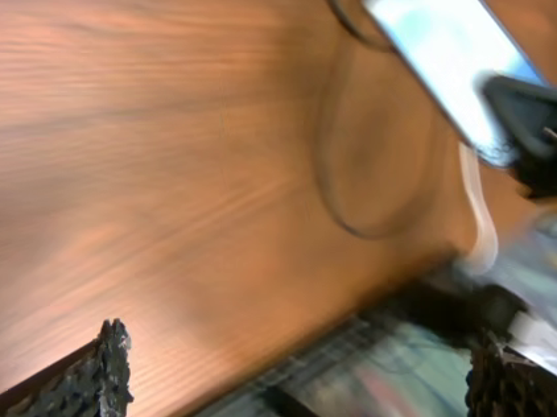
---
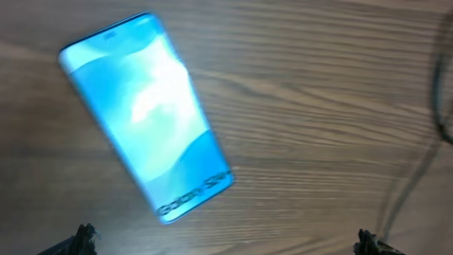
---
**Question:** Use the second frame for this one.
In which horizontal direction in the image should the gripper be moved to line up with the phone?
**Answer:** left

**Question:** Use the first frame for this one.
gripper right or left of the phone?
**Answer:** left

